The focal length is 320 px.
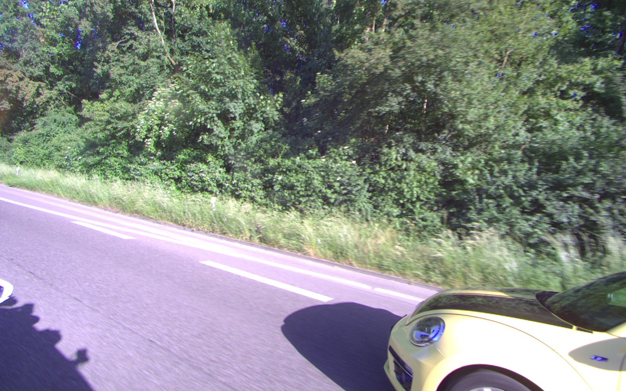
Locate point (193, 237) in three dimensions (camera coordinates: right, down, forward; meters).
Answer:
(-3.75, 0.99, 9.97)

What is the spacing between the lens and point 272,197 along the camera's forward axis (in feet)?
44.6

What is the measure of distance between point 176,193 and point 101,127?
7.57 m

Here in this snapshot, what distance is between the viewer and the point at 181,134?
1568cm

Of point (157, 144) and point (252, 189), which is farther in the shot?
point (157, 144)

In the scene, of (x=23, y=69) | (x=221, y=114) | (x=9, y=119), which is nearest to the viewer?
(x=221, y=114)

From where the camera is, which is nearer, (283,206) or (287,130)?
(283,206)

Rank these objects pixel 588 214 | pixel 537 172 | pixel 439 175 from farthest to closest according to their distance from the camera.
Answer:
pixel 439 175 → pixel 537 172 → pixel 588 214

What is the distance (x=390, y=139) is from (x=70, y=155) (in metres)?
22.4

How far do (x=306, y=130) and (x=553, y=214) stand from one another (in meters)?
9.31

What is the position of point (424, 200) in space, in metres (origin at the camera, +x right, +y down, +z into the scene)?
(3.78, -0.13, 11.02)

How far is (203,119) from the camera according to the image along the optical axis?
46.0 feet

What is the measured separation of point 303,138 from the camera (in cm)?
1418

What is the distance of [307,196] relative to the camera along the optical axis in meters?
12.5

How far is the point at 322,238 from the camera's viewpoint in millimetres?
9148

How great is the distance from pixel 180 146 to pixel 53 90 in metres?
22.8

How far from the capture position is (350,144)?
1223cm

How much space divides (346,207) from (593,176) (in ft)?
22.7

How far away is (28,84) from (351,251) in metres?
32.9

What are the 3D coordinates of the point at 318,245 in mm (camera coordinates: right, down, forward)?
(102, 1110, 9064)

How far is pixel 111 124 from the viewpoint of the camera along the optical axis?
17.5 metres

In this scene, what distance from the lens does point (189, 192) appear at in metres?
16.2

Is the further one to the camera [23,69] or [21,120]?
[21,120]
